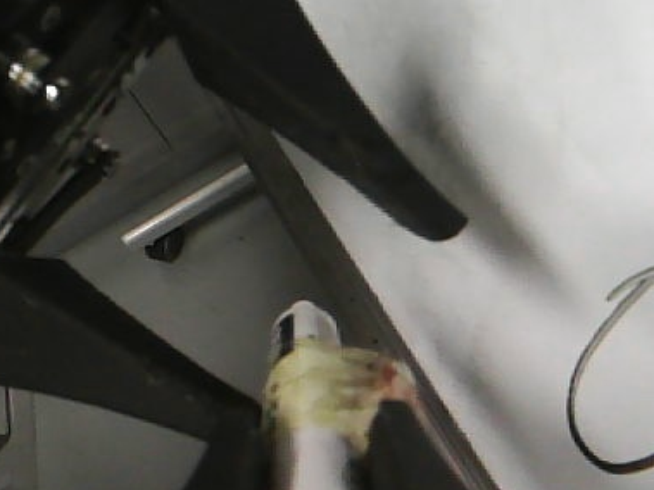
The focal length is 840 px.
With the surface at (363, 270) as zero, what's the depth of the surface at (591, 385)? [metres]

-0.084 metres.

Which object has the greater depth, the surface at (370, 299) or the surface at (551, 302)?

The surface at (370, 299).

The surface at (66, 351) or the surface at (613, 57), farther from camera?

The surface at (613, 57).

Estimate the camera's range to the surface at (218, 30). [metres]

0.162 metres.

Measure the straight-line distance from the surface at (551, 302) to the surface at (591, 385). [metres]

0.025 metres.

